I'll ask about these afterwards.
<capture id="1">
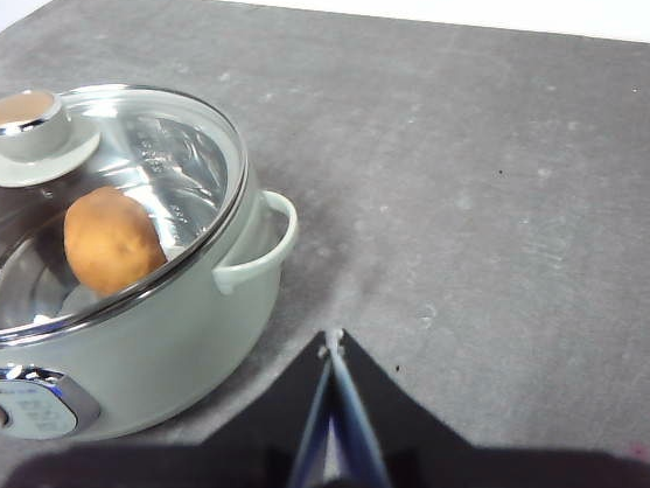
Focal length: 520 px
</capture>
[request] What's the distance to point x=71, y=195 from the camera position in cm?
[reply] 42 cm.
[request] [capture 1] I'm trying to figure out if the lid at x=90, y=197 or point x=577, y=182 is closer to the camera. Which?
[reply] The lid at x=90, y=197.
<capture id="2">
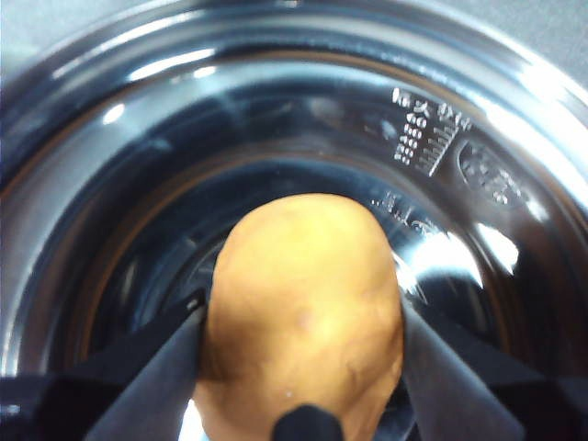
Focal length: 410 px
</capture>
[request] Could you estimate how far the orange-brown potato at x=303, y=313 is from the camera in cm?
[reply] 9 cm.
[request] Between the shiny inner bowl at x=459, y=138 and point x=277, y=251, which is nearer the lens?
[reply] Point x=277, y=251.
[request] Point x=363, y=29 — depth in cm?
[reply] 12 cm.
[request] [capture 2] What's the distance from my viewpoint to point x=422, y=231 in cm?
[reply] 17 cm.
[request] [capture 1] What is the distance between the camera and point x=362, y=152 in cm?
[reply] 55 cm.
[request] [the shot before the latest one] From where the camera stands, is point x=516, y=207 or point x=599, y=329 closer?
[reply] Point x=599, y=329.
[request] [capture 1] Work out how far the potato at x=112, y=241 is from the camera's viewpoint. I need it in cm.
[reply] 35 cm.
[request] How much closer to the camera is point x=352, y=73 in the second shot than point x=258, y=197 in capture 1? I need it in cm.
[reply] 21 cm.
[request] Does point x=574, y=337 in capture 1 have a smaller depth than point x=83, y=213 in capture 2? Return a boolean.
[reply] False
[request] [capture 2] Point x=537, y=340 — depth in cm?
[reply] 14 cm.
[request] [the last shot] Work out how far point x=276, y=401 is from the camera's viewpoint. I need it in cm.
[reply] 9 cm.
